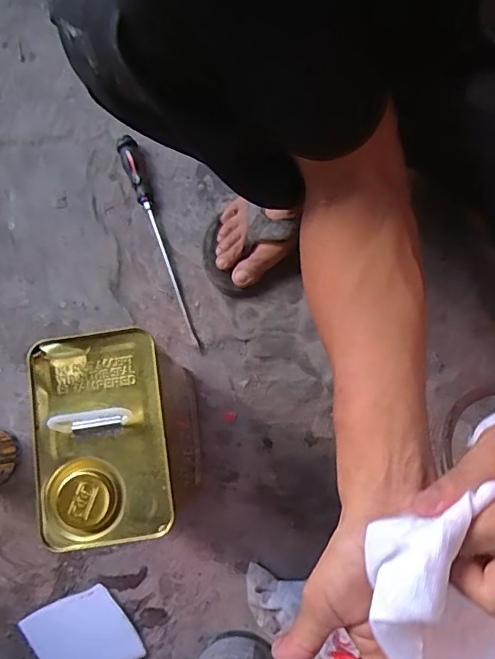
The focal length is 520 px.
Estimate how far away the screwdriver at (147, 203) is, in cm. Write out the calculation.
Edges: (119, 138), (201, 345)
Real size across the line of sight ≈ 29.5 cm
Apparent size = √((201 - 119)² + (345 - 138)²) = 223 px
Depth = focal length × real size / apparent size = 520 × 29.5 / 223 = 68.8 cm
